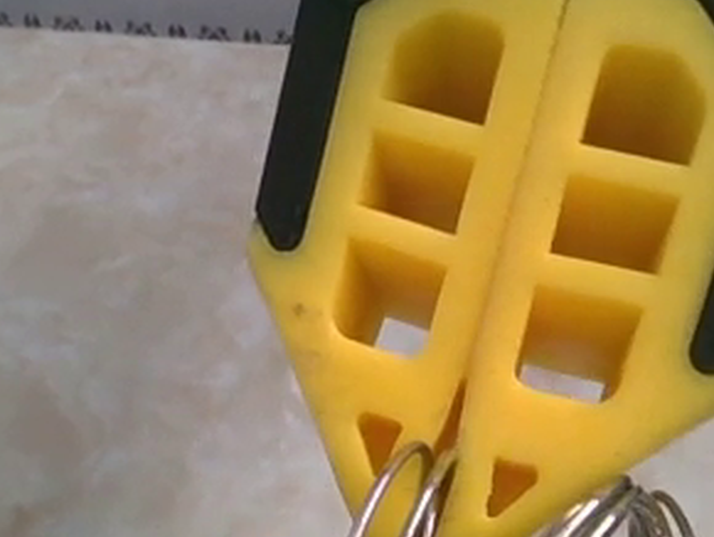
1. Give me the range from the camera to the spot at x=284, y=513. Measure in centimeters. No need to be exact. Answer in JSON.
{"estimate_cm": 34}
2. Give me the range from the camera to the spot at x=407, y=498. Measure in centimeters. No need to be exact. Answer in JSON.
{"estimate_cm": 10}
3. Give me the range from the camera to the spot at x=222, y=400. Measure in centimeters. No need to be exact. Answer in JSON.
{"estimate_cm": 39}
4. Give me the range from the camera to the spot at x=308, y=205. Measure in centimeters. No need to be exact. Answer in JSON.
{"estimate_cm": 10}
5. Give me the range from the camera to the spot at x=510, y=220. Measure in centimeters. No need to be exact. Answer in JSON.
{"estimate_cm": 9}
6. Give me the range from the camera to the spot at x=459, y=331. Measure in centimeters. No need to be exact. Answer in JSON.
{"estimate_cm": 10}
